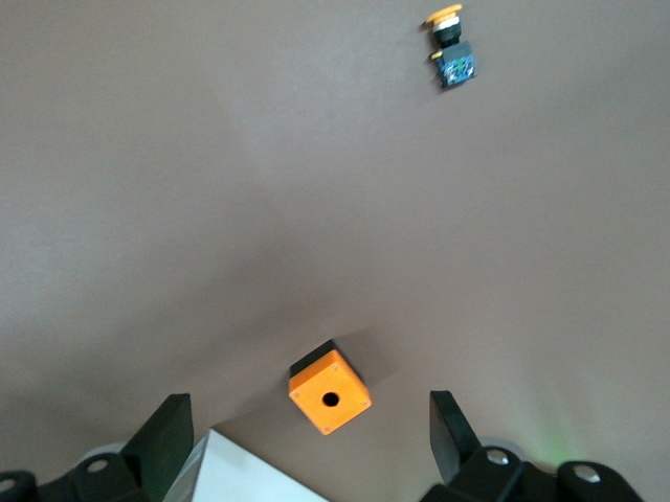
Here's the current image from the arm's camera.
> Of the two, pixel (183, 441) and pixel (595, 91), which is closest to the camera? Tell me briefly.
Pixel (183, 441), by the look of it.
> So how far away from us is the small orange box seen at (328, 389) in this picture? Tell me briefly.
Close to 48.8 cm.
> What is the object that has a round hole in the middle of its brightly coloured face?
It is a small orange and black box-like enclosure, resembling the housing for a push button.
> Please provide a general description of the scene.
The view shows a plain, greyish-brown surface on which a few objects rest, with black gripper parts visible at the lower left and lower right. An orange and black box with a hole lies near the gripper, and a component with a yellow cap and a blue lower part lies near the top right. Part of a white object is also visible at the bottom edge.
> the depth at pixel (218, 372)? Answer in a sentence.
It's 53.8 cm away.
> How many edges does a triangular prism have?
Nine edges.
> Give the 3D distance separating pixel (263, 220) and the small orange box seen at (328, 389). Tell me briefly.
22.0 cm or so.
